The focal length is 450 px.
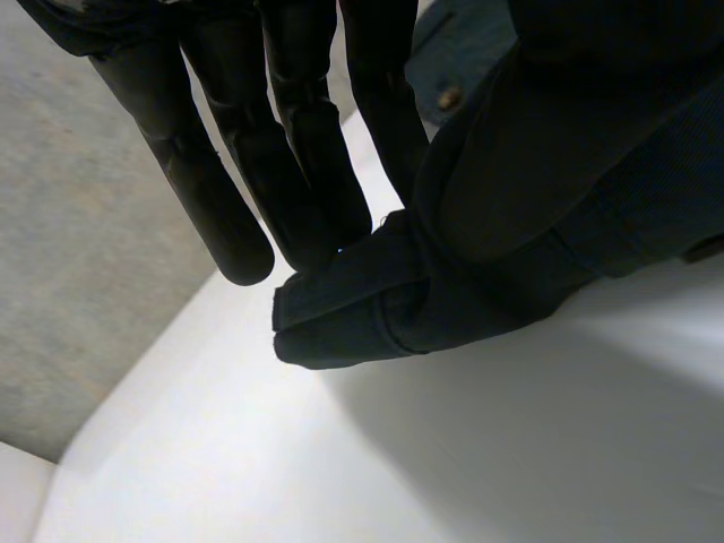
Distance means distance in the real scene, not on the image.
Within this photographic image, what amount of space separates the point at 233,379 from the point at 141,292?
0.225 m

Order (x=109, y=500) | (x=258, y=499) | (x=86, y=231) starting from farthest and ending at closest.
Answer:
(x=86, y=231), (x=109, y=500), (x=258, y=499)

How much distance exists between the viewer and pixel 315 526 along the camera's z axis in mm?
226

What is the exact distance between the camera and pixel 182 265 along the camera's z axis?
514mm

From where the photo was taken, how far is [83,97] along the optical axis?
17.30 inches

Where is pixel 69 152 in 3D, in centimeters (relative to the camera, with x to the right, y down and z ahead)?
(-29.7, -12.5, 44.5)

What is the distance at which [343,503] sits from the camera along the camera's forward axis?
0.742 ft

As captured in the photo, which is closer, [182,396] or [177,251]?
[182,396]

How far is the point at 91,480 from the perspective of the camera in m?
0.388

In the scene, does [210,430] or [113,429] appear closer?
[210,430]

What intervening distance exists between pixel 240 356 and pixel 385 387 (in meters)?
0.154

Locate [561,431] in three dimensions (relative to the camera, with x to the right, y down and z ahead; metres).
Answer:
(0.083, 0.066, 0.185)

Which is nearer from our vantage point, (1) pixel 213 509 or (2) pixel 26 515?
(1) pixel 213 509

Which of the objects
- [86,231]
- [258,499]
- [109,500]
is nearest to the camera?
[258,499]

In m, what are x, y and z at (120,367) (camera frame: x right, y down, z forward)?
(-0.280, 0.106, 0.509)

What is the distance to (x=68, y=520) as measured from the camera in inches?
14.31

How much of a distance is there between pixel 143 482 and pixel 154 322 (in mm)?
223

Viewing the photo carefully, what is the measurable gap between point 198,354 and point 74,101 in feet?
0.925

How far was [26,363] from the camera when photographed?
470 millimetres

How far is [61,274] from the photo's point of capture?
46.6 cm

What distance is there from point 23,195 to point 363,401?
411 millimetres

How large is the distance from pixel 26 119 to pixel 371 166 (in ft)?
1.103

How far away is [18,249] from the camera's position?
445 mm
